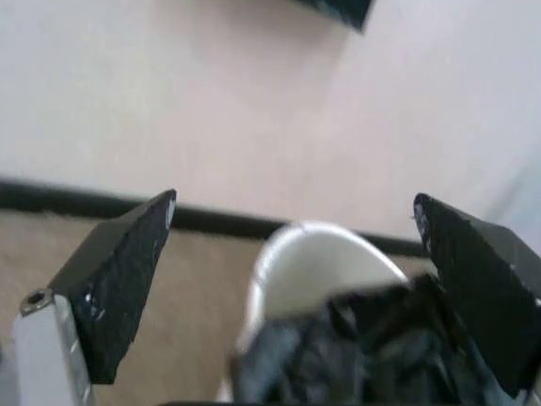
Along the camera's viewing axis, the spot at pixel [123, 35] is 0.42m out.
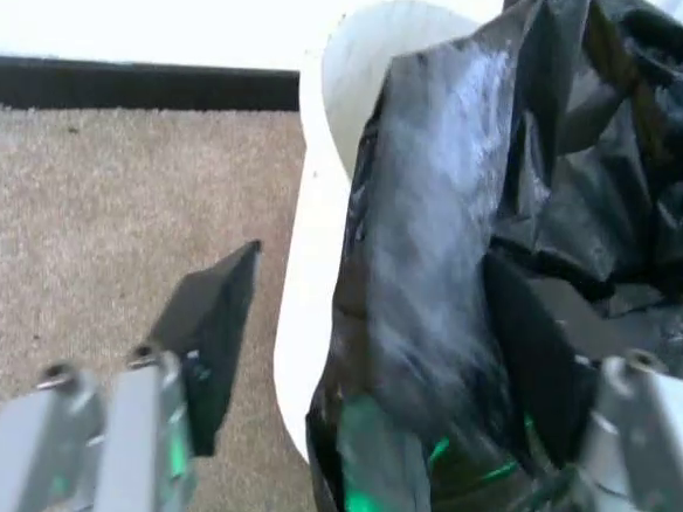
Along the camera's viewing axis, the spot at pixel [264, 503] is 0.34m out.
